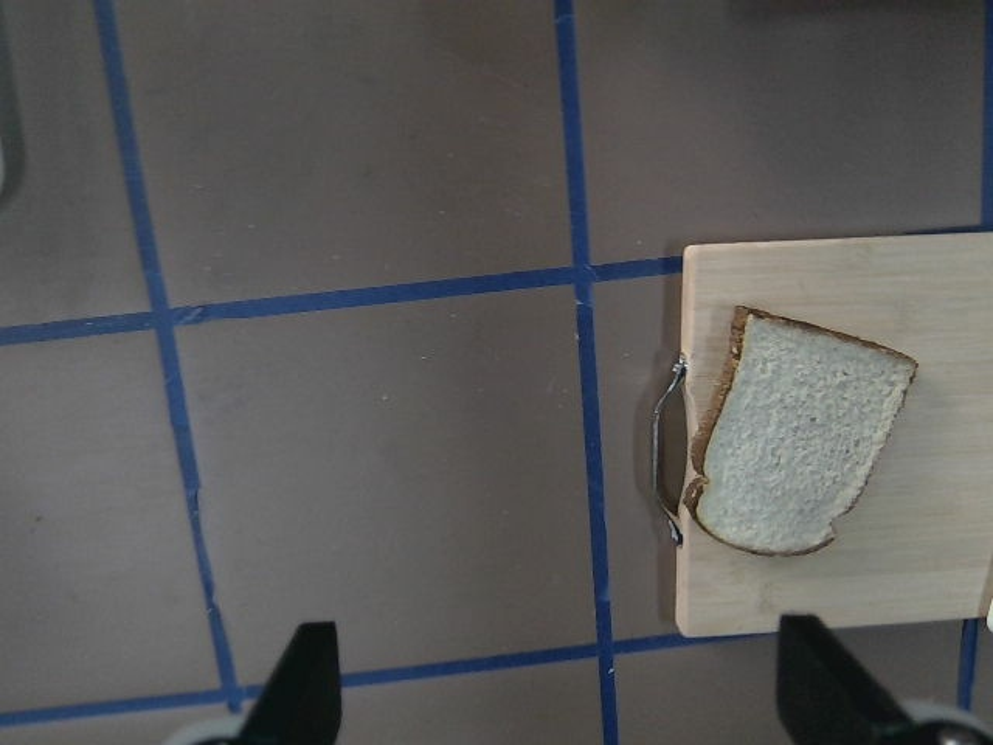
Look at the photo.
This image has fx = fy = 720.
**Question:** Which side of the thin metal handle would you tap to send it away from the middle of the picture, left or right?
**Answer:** Left

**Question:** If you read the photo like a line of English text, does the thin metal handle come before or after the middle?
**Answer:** After

